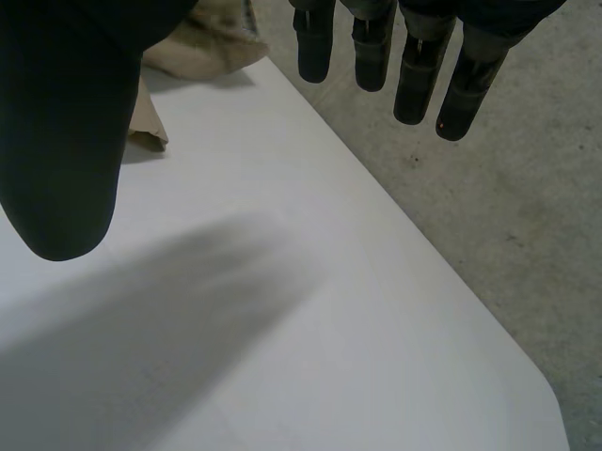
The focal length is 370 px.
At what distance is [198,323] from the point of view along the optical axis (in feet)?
0.739

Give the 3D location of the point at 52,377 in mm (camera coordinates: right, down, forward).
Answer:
(-106, 67, 159)

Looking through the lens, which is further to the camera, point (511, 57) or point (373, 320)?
point (511, 57)

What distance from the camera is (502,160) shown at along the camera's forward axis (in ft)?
1.922

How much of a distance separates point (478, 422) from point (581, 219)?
0.373 meters

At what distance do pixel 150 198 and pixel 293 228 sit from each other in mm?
146

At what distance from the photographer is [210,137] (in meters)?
0.378

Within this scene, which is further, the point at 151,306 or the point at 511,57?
the point at 511,57

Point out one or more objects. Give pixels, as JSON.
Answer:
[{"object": "shorts", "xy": [198, 42]}]

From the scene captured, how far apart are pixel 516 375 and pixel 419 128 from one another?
1.342ft

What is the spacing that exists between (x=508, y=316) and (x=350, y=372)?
473 mm

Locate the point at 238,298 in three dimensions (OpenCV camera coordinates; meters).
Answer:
(-0.041, 0.053, 0.260)

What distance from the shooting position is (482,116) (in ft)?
1.924

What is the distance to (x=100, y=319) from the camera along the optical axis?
18.7 centimetres

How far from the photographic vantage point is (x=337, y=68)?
67.8cm

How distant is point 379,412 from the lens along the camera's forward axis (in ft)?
0.910

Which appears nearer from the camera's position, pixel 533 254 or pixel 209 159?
pixel 209 159

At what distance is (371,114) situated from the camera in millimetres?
668
